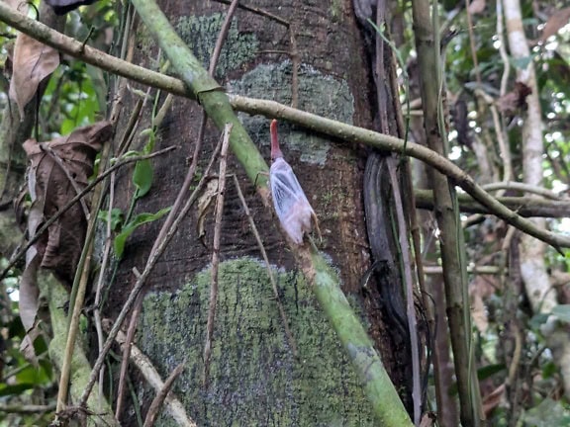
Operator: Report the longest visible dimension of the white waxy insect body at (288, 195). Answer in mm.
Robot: 50
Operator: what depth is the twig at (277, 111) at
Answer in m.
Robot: 0.496
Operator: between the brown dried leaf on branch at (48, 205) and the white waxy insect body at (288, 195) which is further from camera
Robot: brown dried leaf on branch
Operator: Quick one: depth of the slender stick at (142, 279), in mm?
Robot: 452
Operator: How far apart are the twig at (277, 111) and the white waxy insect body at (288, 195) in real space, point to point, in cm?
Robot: 6.7
